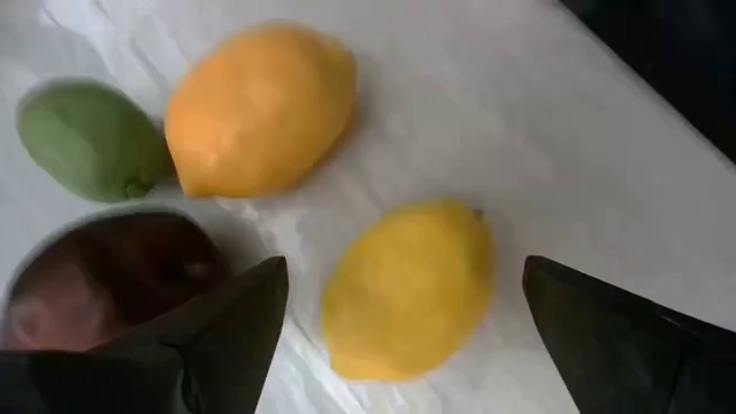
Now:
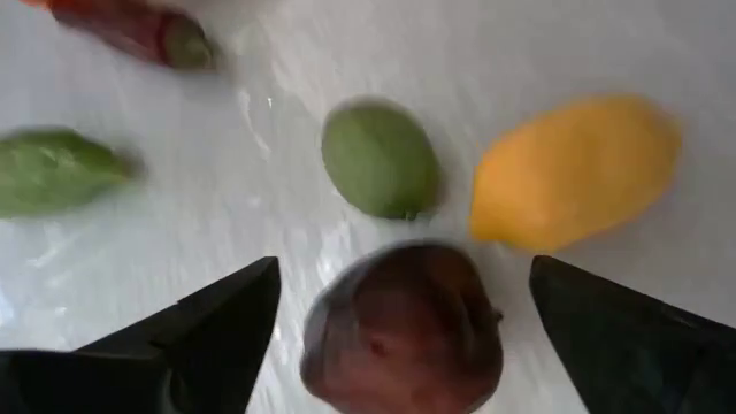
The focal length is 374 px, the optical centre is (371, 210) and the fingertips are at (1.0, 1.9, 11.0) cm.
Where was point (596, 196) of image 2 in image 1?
[253, 126]
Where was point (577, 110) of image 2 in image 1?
[230, 46]
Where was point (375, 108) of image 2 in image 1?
[59, 89]
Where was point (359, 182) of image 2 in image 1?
[59, 165]
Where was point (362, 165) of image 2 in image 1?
[56, 146]
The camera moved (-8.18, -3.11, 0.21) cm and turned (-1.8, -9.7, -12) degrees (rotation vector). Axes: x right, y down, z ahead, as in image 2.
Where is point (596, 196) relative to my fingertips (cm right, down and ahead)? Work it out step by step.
Same point in image 1: (253, 126)
Lens distortion: small
With the camera's turn undone = (253, 126) rotated by (1.8, 9.7, 12) degrees = (339, 101)
Disparity in x = 339 - 596 = -257 px
Pixels from centre = 339 - 371 = -32 px
Depth = (focal length * move right - pixels from centre * move ahead) / disparity = (374 * (-8.18) - (-32) * 0.21) / (-257) = (-3059.32 - (-6.72)) / (-257) = -3052.6 / (-257) = 11.9 cm
Right of the camera = (x - centre x) * depth / focal length = (596 - 371) * 11.9 / 374 = 7.2 cm
Down from the camera = (y - centre y) * depth / focal length = (196 - 210) * 11.9 / 374 = -0.4 cm
From the fingertips = (right, down, depth) - fingertips = (7.2, -0.4, 11.9) - (1.0, 1.9, 11.0) = (6.2, -2.3, 0.9) cm
If I closed now, would that point be between the fingertips? no
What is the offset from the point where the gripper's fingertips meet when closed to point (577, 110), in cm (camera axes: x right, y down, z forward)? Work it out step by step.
Same point in image 1: (230, 46)
Lens distortion: small
With the camera's turn undone = (230, 46) rotated by (1.8, 9.7, 12) degrees = (333, 20)
Disparity in x = 333 - 577 = -244 px
Pixels from centre = 333 - 371 = -38 px
Depth = (focal length * move right - pixels from centre * move ahead) / disparity = (374 * (-8.18) - (-38) * 0.21) / (-244) = (-3059.32 - (-7.98)) / (-244) = -3051.34 / (-244) = 12.5 cm
Right of the camera = (x - centre x) * depth / focal length = (577 - 371) * 12.5 / 374 = 6.9 cm
Down from the camera = (y - centre y) * depth / focal length = (110 - 210) * 12.5 / 374 = -3.3 cm
From the fingertips = (right, down, depth) - fingertips = (6.9, -3.3, 12.5) - (1.0, 1.9, 11.0) = (5.9, -5.2, 1.5) cm
If I closed now, would that point be between the fingertips? no
